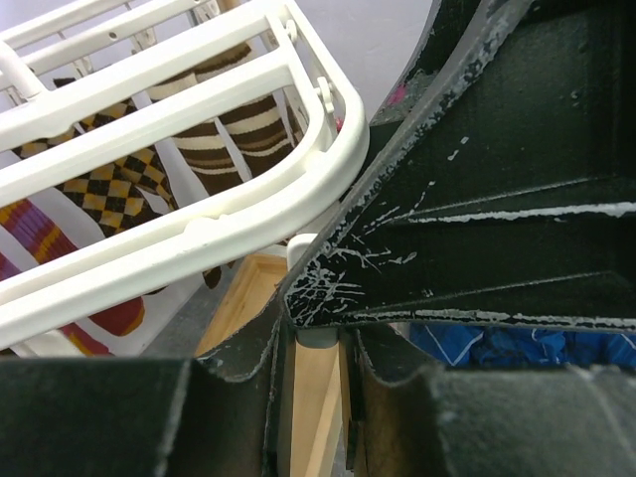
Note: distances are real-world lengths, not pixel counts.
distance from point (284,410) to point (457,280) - 4.5 cm
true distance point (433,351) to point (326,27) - 47.3 cm
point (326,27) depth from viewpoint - 55.4 cm
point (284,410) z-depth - 7.3 cm
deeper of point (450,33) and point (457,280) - point (450,33)
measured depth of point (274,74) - 16.8 cm
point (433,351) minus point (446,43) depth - 38.9 cm
